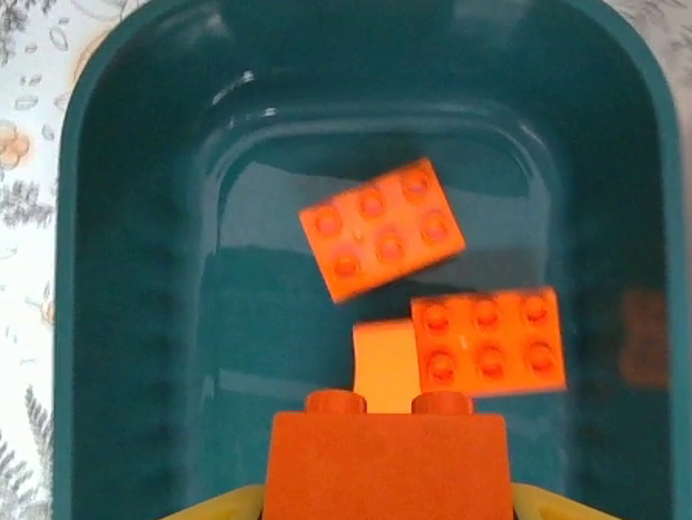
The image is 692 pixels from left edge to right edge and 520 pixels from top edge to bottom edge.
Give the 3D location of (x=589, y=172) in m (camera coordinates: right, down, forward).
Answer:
(0.076, -0.027, 0.185)

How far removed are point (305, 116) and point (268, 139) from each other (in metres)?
0.016

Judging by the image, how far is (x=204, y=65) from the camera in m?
0.188

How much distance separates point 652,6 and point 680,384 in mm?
151

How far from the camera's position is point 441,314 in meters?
0.193

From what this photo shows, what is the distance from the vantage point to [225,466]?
0.704 feet

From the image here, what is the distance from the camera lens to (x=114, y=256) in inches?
7.35

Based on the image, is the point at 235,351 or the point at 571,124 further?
the point at 235,351

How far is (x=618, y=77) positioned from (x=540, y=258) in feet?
0.230

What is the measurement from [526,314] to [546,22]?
0.086 metres

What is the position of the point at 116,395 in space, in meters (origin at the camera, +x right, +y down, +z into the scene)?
(-0.070, 0.042, 0.184)

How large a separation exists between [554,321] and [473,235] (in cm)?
4.4

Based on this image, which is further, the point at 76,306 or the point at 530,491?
the point at 76,306

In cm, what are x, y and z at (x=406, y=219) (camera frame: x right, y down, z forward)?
(2.0, -1.3, 19.9)

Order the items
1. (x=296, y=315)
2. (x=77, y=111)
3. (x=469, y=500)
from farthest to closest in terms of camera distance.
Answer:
(x=296, y=315)
(x=77, y=111)
(x=469, y=500)

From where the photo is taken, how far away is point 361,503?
75mm

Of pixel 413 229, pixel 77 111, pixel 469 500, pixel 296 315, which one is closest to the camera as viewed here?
pixel 469 500

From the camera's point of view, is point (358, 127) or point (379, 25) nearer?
point (379, 25)

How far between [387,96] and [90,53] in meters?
0.118

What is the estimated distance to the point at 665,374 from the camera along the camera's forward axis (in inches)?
5.82

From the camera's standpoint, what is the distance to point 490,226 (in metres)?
0.215

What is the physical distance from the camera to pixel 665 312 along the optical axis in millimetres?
150

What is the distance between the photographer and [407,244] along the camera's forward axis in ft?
0.648
